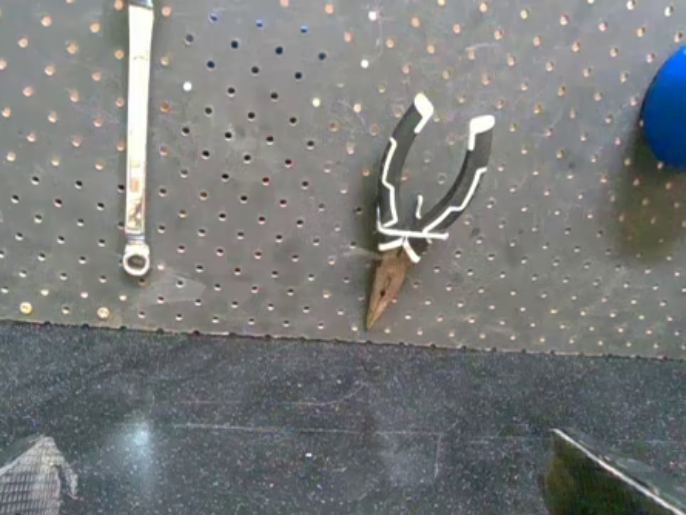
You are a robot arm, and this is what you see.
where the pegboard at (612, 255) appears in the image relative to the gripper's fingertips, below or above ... above
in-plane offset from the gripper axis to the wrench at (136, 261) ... left by 118 mm, down by 66 mm
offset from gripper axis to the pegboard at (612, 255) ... right by 222 mm, down by 74 mm
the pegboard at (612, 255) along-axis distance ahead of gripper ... 281 mm
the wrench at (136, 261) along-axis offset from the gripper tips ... 230 mm
